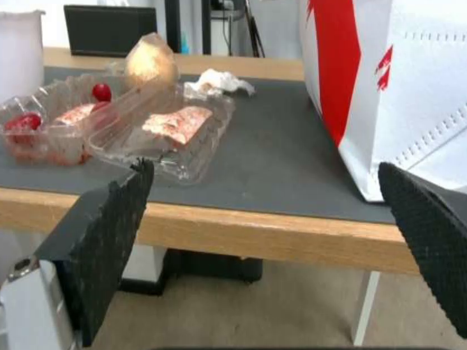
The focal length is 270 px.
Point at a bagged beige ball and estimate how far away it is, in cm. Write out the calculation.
Pixel: (150, 59)
Edge pixels: (125, 60), (173, 59)
Apparent span = √((173 - 125)² + (60 - 59)²) = 48 px
Physical span ≈ 7.5 cm
Distance = focal length · physical span / apparent span = 270 · 7.5 / 48 = 42.2 cm
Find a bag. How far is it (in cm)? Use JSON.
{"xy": [408, 47], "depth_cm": 18.9}
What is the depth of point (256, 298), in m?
1.126
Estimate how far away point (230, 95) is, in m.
0.466
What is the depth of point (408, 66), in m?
0.192
